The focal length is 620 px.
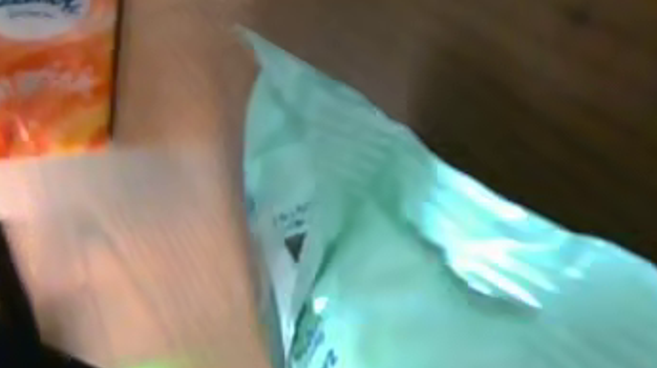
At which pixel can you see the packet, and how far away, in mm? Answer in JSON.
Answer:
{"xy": [465, 351], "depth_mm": 76}

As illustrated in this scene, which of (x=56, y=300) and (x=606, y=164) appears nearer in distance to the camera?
(x=606, y=164)

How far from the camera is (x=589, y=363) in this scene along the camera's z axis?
71 mm

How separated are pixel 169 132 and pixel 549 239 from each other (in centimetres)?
14.5

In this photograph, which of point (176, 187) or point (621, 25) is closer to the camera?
point (621, 25)

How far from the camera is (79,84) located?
0.231 m

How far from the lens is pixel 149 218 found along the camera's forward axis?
0.227 metres

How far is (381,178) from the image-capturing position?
101mm

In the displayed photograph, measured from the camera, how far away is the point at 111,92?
0.786ft

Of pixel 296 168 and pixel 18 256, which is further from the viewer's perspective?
pixel 18 256

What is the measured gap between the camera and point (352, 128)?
109 mm

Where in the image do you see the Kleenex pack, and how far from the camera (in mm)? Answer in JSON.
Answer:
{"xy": [21, 42], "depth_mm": 212}

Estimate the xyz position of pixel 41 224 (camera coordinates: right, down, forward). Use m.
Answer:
(-0.174, 0.024, 0.402)

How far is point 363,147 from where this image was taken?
106 millimetres

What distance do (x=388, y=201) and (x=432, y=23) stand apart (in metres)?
0.029

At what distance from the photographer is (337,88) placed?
4.61 inches

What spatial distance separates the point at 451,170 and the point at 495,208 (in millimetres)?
10

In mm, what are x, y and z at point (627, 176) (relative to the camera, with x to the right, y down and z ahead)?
(37, -1, 73)

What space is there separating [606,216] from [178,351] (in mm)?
177
